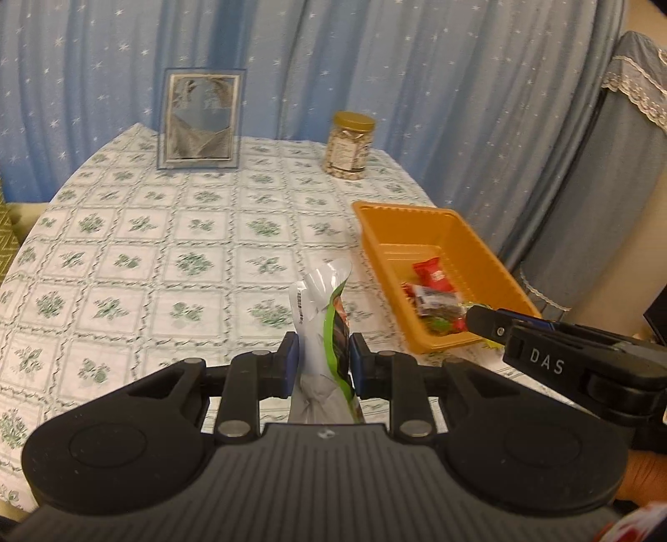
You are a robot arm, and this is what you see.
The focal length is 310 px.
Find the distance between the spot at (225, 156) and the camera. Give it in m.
0.594
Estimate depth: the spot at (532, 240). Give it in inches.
49.5
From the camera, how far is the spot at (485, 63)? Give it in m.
0.763
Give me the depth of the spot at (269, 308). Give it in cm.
37.2
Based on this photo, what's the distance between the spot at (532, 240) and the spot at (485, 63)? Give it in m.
0.872
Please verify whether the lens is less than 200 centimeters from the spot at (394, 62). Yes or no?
Yes
